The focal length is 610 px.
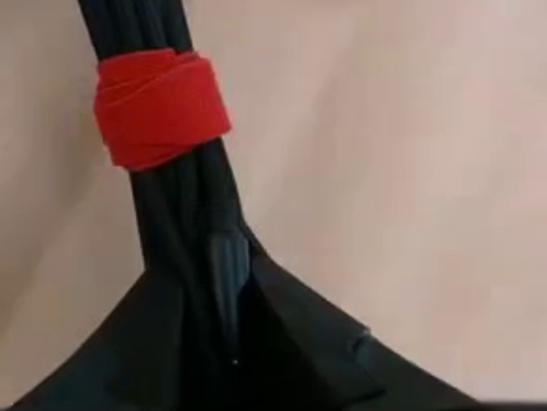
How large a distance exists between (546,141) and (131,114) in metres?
0.141

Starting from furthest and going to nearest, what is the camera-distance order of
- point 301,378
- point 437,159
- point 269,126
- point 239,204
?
point 437,159 → point 269,126 → point 239,204 → point 301,378

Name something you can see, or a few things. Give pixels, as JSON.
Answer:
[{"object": "red tie", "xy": [161, 109]}]

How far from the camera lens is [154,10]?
0.096m

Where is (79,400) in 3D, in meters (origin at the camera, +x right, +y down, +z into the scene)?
(-0.019, 0.019, 0.057)

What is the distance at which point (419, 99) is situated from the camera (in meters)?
0.175

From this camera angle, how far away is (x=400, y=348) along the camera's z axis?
16.4cm

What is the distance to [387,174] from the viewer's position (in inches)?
6.62

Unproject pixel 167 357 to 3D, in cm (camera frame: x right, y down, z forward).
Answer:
(-1.2, 1.7, 6.8)

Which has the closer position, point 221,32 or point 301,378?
point 301,378

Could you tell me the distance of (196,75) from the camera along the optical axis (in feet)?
0.316

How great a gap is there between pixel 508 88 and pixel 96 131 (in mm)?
122

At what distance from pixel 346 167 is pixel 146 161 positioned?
0.256 ft

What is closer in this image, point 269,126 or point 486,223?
point 269,126

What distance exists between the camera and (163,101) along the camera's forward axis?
94 mm

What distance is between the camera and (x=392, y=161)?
0.169m

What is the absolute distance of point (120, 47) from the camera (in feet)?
0.310

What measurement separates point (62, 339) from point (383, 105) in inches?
4.06
